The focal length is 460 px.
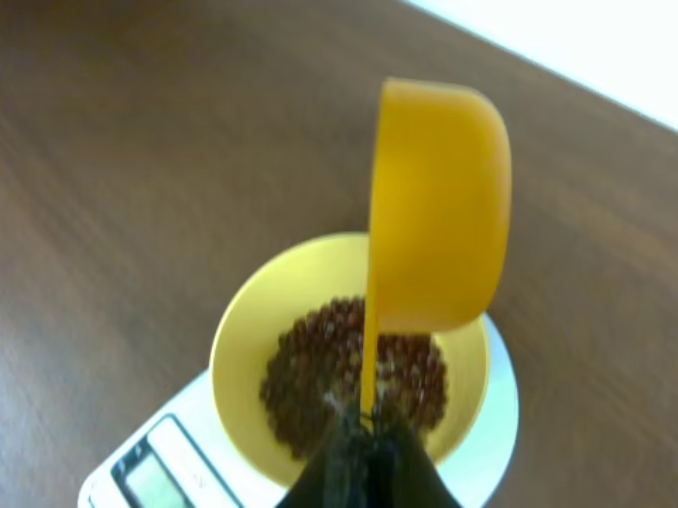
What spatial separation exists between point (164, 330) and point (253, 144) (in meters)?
0.175

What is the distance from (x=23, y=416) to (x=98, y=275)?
0.098 meters

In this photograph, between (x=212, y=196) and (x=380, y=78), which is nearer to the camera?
(x=212, y=196)

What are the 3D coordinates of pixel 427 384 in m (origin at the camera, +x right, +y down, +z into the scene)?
(0.044, 0.064, 0.223)

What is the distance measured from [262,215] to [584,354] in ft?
0.795

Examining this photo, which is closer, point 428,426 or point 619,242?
point 428,426

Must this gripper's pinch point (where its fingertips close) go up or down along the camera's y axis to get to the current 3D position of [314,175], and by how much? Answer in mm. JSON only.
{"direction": "up", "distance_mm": 98}

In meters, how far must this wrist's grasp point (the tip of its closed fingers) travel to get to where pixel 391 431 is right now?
0.019

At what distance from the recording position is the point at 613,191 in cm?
33.2

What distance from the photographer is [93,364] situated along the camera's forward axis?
0.300 metres

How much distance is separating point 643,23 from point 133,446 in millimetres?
451

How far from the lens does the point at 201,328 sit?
306mm

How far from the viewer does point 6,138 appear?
434mm

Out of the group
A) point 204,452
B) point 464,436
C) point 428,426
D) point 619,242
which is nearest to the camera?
point 464,436

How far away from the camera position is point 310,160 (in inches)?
15.02

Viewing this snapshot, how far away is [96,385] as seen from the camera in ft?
0.957

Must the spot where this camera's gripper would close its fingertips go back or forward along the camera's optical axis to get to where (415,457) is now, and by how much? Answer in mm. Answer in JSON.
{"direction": "back", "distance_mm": 28}

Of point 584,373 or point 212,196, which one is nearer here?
point 584,373

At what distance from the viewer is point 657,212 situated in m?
0.317

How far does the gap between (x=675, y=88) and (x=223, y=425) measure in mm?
405

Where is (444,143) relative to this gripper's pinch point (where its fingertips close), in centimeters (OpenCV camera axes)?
(1.7, -6.1, 1.1)

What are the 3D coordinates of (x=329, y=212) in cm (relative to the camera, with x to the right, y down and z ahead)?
(-0.6, -3.2, 34.9)

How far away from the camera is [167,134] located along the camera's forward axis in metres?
0.416

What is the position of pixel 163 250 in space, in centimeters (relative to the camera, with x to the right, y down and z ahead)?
(-12.7, -0.3, 34.5)

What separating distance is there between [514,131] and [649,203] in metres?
0.119

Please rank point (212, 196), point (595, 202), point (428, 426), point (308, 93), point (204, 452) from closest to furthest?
point (428, 426)
point (204, 452)
point (595, 202)
point (212, 196)
point (308, 93)

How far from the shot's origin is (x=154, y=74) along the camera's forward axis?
469mm
